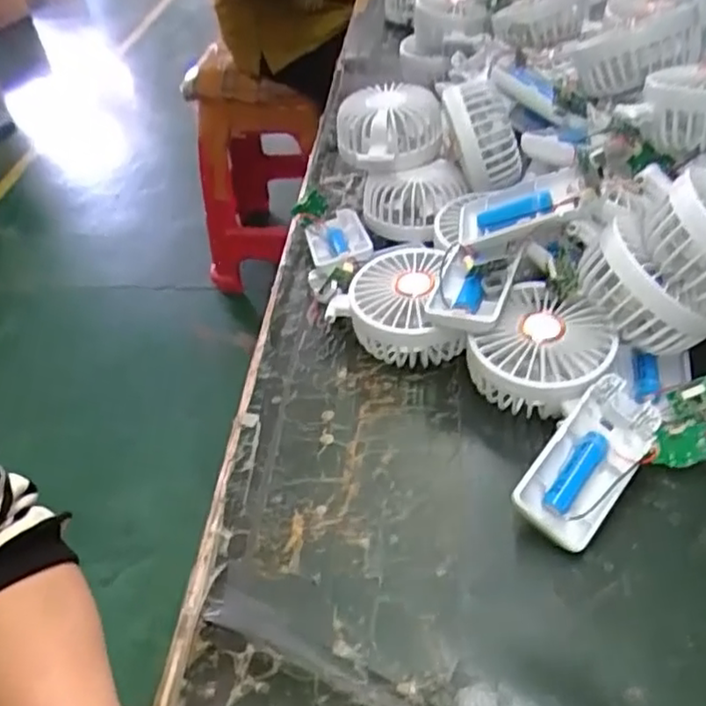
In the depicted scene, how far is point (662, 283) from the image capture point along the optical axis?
1.242 feet

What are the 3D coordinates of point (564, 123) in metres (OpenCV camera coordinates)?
(0.151, -0.164, 0.481)

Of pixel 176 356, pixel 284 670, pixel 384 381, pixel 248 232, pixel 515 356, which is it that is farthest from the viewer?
pixel 176 356

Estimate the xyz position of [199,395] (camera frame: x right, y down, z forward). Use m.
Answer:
(-0.374, 0.104, 1.643)

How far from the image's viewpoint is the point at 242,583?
355 mm

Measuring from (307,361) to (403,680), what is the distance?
227 mm

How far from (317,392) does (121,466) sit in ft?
4.382

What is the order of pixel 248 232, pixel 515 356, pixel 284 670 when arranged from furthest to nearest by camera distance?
pixel 248 232 > pixel 515 356 > pixel 284 670

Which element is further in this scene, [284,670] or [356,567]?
[356,567]

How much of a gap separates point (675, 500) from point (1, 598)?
33.5 cm

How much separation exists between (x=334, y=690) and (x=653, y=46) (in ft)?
1.571

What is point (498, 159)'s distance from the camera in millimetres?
516

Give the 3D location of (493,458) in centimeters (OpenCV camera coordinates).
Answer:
(8.4, 6.3, 40.0)

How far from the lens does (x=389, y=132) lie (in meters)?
0.526

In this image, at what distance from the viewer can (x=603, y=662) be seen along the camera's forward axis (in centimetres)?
31.1

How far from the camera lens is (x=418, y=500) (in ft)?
1.243

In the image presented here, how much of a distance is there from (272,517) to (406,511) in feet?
0.250

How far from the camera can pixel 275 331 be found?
50.1 cm

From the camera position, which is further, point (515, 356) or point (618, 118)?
point (618, 118)

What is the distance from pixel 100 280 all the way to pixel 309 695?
1.966 meters

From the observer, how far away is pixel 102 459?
1659mm

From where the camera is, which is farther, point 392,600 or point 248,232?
point 248,232

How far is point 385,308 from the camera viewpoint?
1.472 ft
